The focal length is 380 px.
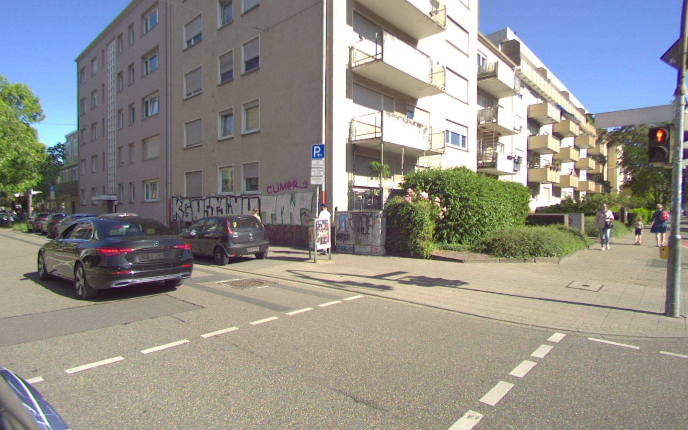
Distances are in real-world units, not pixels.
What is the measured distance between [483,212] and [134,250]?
10.4m

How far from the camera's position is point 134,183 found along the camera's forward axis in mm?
26153

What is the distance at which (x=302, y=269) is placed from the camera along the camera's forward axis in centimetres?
1011

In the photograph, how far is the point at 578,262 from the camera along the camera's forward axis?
11159 millimetres

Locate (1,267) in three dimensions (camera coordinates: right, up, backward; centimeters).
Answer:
(-967, -145, -1041)

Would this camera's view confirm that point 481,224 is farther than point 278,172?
No

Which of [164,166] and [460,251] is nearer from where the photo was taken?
[460,251]

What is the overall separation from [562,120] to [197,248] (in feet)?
137

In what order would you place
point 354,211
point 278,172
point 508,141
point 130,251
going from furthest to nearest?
point 508,141 → point 278,172 → point 354,211 → point 130,251

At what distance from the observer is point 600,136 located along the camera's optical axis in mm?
60597

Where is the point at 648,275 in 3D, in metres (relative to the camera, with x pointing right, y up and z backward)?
(6.96, -1.34, -8.90)

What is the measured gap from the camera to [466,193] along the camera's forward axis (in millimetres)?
12231

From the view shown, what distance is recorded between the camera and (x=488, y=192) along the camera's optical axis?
1304 centimetres

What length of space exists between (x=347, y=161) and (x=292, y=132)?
8.84 feet

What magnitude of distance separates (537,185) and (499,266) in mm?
28940

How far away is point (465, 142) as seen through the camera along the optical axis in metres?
22.9

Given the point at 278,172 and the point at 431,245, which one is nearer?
the point at 431,245

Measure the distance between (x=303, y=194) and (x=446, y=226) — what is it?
18.4 ft

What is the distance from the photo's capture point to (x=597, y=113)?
254 inches

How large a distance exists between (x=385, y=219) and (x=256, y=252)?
417 cm

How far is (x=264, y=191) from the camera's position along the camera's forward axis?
16453mm

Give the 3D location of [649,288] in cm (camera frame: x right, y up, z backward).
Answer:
(618, -144, -787)

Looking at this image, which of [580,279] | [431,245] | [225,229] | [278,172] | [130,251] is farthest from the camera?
[278,172]
